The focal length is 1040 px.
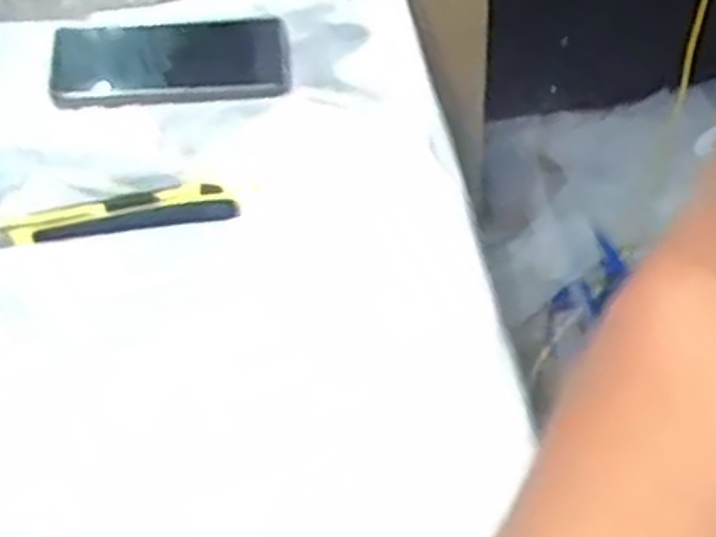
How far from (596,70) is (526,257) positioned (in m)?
0.37

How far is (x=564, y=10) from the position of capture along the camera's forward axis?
5.374 ft

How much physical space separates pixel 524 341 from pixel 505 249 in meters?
0.18

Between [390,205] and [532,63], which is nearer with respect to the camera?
[390,205]

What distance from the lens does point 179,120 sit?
0.75m

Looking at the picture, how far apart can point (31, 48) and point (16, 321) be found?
239mm

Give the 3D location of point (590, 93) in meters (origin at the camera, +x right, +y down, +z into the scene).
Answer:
(0.398, -0.300, 1.762)

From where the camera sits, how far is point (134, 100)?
29.02 inches

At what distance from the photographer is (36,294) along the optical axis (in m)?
0.68

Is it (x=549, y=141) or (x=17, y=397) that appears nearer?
(x=17, y=397)

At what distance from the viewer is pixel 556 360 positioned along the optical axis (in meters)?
1.51

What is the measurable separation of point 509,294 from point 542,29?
421 millimetres

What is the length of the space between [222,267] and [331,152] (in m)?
0.11

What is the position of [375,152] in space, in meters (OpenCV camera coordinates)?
(0.012, -0.079, 0.715)

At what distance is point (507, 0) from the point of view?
1.54 metres

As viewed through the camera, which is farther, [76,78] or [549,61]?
[549,61]

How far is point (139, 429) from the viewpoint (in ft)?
2.40

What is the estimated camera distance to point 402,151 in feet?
2.35

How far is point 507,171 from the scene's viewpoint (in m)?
1.68

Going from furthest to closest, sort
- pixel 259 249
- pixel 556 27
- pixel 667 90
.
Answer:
pixel 667 90 > pixel 556 27 > pixel 259 249

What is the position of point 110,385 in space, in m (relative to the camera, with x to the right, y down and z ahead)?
(-0.167, 0.080, 0.715)

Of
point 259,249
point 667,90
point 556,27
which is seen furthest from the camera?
point 667,90

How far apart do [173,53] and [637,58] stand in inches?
47.26
